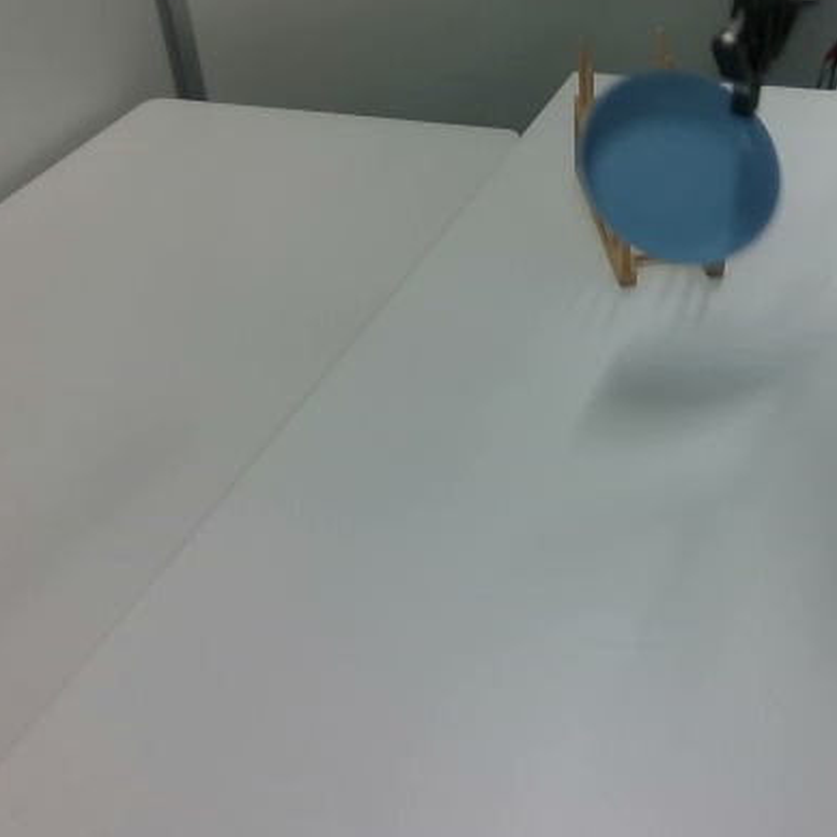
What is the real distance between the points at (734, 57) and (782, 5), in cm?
7.8
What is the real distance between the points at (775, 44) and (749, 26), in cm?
5.8
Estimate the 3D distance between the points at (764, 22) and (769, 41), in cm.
2.6
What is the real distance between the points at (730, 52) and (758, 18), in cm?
4.1
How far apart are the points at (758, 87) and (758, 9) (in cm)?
9.2
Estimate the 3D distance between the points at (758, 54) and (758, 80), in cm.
3.3
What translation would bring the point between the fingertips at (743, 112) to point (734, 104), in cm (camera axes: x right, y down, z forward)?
-1.1, -0.4, -1.7
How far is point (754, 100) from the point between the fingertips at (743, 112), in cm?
2.3
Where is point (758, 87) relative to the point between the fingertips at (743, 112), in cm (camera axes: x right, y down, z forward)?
1.0, -1.9, -2.2
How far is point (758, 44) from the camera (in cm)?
118.4
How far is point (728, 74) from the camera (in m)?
1.20
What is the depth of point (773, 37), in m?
1.20
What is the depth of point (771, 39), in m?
1.20
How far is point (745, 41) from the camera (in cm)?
117.6
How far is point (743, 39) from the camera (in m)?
1.18
